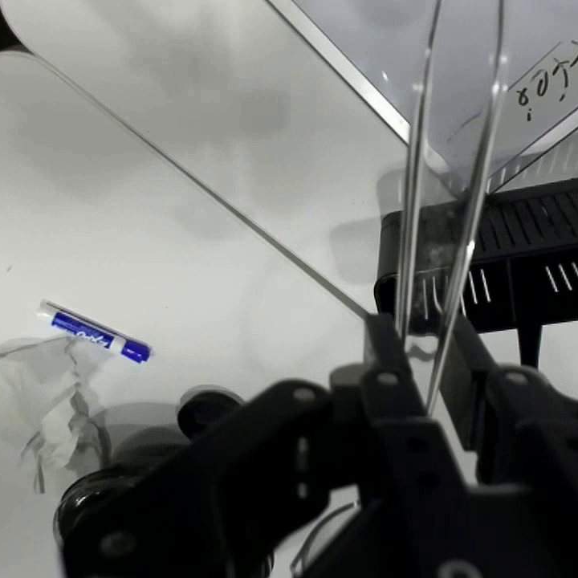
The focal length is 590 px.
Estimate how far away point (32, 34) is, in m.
0.458
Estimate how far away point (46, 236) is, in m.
0.569
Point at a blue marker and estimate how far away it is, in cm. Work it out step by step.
Position in the image: (73, 323)
Opposite edges: (40, 309), (148, 356)
Span in the image = √((148 − 40)² + (356 − 309)²) = 118 px
Real span ≈ 12.3 cm
Distance = focal length × real span ÷ span in the image = 590 × 12.3 ÷ 118 = 61.5 cm
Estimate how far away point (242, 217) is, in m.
0.534
